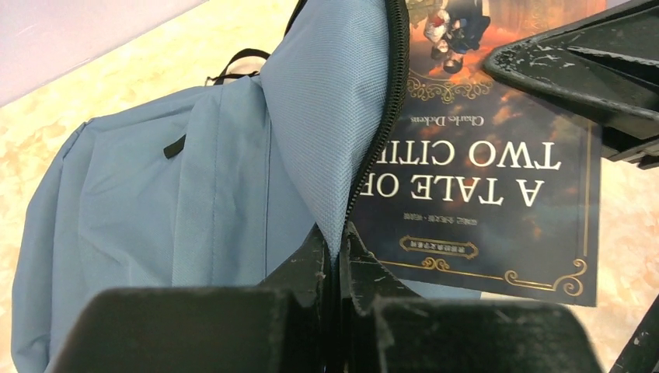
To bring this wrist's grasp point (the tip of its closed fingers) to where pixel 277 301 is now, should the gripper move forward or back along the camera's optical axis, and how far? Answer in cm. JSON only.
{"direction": "back", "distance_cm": 11.5}

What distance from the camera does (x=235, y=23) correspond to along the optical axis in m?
0.514

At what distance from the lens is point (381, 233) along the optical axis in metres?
0.186

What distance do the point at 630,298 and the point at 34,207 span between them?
60.2 centimetres

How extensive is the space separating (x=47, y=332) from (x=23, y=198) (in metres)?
0.191

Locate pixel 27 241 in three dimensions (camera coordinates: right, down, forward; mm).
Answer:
(-279, 50, 301)

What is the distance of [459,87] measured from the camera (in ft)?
0.581

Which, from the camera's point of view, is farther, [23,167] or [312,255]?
[23,167]

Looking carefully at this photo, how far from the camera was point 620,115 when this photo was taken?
0.143 meters

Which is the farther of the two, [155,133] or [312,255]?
[155,133]

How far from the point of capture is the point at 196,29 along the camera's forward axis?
50.8 cm

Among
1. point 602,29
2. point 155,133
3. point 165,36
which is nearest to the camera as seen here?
point 602,29

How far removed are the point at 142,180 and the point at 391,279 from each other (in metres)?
0.307

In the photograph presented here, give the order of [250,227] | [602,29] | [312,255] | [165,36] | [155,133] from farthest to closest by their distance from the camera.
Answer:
[165,36]
[155,133]
[250,227]
[602,29]
[312,255]

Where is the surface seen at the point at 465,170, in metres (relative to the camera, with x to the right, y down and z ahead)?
(0.067, -0.008, 0.173)

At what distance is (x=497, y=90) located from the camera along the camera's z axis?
171mm

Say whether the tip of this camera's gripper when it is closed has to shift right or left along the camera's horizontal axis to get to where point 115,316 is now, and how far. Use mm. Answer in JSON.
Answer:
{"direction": "left", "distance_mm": 21}

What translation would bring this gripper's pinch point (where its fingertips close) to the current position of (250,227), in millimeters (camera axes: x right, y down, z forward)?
(-71, 15, 133)

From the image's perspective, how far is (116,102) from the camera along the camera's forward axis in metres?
0.445

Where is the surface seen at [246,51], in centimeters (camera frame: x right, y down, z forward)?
(-12.9, -19.6, 48.6)

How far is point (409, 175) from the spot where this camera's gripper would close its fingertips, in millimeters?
58

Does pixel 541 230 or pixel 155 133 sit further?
pixel 155 133

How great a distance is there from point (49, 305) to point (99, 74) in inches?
12.85

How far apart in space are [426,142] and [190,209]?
0.653 ft

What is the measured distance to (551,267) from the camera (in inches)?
6.18

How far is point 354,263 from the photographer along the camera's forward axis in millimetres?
94

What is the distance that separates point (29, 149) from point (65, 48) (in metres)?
0.145
